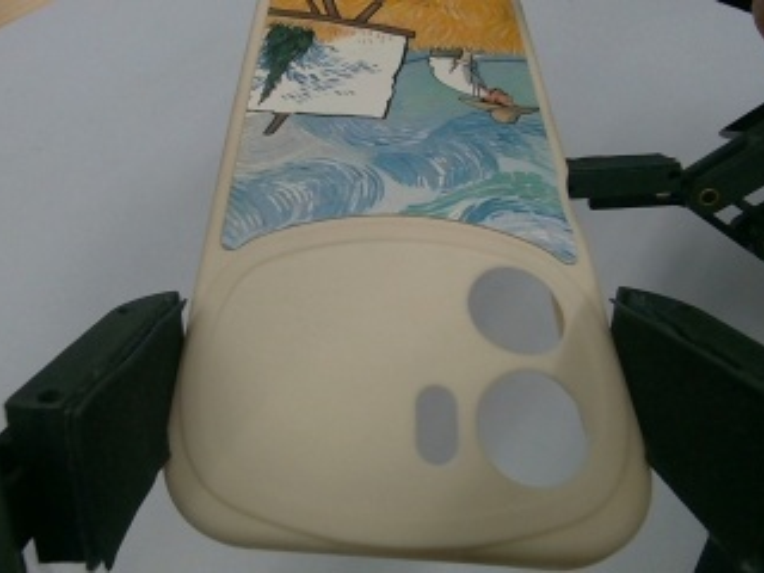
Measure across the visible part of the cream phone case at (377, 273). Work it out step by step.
Actual size ≈ 7.0 cm
Opposite edges: (203, 262), (596, 288)
Size in pixels = sqrt((596 - 203)^2 + (288 - 262)^2) = 394 px
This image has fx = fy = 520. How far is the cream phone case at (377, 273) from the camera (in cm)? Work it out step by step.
Depth = focal length * actual size / size in pixels = 520 * 7.0 / 394 = 9.2 cm
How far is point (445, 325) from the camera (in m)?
0.087
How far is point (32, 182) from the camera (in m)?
0.294
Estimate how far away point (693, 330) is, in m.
0.074
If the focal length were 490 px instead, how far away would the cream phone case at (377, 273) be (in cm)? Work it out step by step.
Depth = focal length * actual size / size in pixels = 490 * 7.0 / 394 = 8.7 cm
